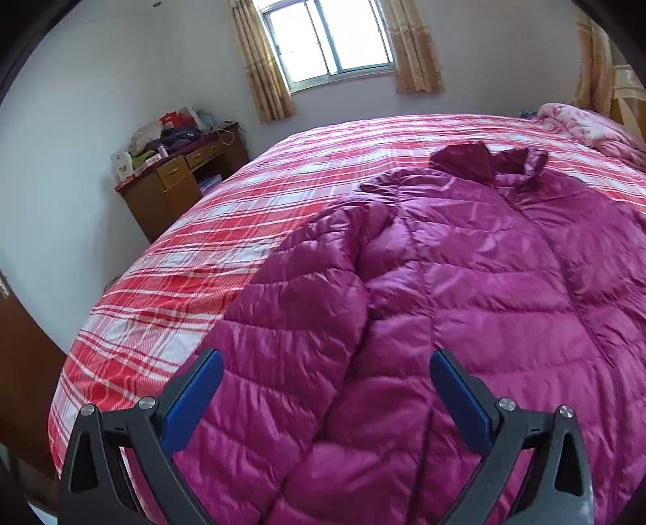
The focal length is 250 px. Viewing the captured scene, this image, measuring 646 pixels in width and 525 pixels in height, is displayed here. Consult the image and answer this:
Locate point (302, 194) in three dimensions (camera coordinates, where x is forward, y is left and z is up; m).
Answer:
(0.444, 0.042, 0.157)

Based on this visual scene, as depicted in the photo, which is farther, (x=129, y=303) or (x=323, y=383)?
(x=129, y=303)

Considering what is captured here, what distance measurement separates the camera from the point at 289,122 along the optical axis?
6.373ft

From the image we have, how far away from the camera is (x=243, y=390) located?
15.6 cm

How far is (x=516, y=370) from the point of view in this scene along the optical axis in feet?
0.354

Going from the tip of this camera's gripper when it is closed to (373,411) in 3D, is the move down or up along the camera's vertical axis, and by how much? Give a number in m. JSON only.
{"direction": "down", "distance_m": 0.039}

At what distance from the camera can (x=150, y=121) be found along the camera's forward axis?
1531 mm

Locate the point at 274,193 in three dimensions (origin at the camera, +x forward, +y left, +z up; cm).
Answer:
(48.4, 10.5, 17.4)

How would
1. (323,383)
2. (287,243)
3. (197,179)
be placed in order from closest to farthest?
1. (323,383)
2. (287,243)
3. (197,179)

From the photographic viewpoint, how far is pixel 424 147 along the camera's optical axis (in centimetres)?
51.8

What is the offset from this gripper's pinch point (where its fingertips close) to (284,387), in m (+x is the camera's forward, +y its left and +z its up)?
(0.016, 0.026, -0.035)

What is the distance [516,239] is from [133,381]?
16.59 inches

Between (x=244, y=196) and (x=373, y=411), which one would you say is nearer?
(x=373, y=411)

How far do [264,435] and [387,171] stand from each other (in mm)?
362

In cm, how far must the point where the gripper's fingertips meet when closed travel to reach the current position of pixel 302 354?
3.3

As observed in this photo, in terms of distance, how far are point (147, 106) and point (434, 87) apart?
251.6 centimetres

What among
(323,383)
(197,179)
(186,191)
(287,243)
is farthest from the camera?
(197,179)

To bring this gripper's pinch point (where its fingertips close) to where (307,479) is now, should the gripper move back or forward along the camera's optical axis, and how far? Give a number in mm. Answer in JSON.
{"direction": "back", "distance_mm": 29}

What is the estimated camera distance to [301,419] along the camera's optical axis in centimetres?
12.9

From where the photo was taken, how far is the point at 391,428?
11.2 cm

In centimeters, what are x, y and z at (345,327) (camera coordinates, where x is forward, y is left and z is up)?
(15.3, -1.2, -3.1)

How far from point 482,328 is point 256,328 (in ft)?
0.556

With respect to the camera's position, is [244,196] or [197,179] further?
[197,179]

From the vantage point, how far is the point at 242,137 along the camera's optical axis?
6.903ft

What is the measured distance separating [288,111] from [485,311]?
2274 mm

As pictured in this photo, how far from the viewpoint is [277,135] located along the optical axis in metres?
2.058

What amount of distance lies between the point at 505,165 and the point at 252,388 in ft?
1.541
